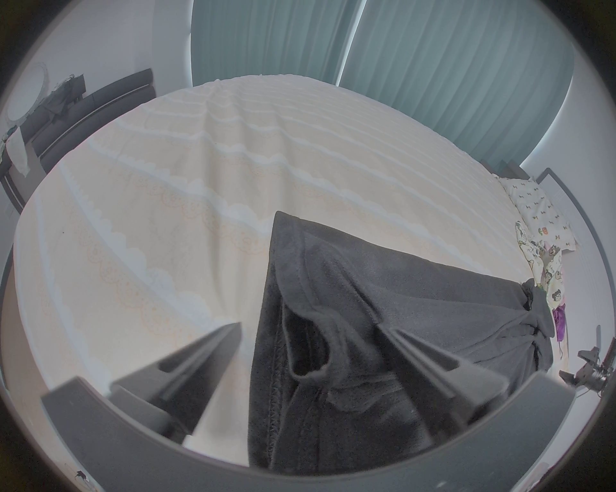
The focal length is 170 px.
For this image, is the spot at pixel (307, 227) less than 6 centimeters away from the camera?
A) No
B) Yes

A)

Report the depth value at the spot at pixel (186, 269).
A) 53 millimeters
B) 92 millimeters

B)

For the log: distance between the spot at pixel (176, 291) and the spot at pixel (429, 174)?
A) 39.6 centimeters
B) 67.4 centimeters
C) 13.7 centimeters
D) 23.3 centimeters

A)

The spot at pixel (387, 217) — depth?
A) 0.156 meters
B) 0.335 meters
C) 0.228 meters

A)

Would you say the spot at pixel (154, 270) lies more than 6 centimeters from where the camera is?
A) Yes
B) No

A)

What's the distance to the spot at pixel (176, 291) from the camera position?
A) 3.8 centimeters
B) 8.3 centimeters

B)

